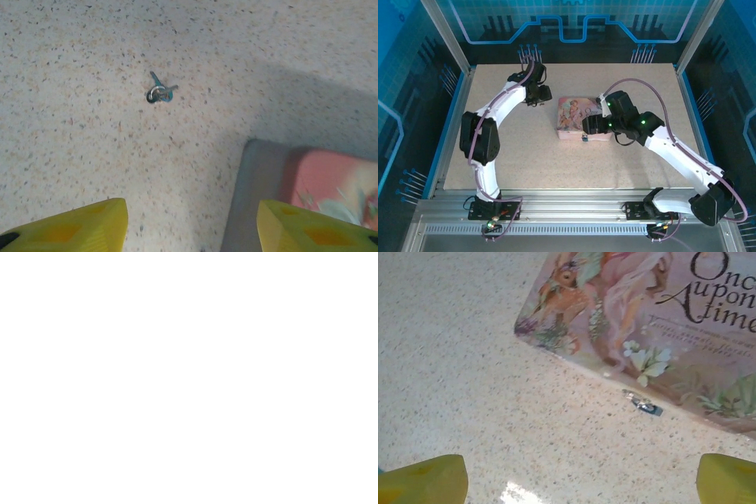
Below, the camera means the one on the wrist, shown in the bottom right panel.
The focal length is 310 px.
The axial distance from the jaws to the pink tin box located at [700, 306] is 14.6 cm.
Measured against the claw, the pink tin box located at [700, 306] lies right.
